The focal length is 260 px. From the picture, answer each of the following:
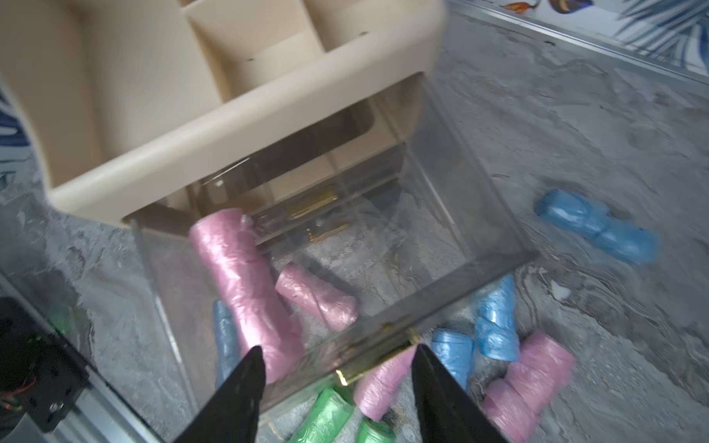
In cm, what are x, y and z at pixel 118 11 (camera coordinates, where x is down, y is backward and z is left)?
(-13.4, -16.5, 16.2)

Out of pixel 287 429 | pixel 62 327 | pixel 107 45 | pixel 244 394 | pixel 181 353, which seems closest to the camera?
pixel 244 394

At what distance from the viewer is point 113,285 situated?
36.4 centimetres

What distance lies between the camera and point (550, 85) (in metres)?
0.38

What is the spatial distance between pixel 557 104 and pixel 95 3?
1.665 ft

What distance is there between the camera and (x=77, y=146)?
0.429 feet

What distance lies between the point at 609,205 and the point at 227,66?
1.454 ft

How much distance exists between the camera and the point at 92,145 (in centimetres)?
13.9

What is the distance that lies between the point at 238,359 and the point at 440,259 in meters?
0.26

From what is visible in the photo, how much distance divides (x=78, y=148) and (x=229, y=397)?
0.501 feet

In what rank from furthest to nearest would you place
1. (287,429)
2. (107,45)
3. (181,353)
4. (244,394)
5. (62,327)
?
(62,327) → (287,429) → (107,45) → (181,353) → (244,394)

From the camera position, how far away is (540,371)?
0.28m

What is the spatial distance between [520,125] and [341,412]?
41.0 centimetres

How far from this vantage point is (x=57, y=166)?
0.386 ft

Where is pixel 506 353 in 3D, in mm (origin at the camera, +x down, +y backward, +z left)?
(130, -290, -160)

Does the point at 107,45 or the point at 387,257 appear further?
the point at 387,257

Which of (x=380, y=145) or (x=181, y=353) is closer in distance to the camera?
(x=181, y=353)

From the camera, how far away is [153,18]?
161mm

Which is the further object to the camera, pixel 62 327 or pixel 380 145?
pixel 62 327

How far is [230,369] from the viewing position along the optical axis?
0.16m

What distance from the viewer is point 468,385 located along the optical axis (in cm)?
31.5

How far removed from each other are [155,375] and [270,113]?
38.8cm

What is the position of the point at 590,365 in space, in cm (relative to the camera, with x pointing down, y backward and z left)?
(14.9, -31.1, -26.2)
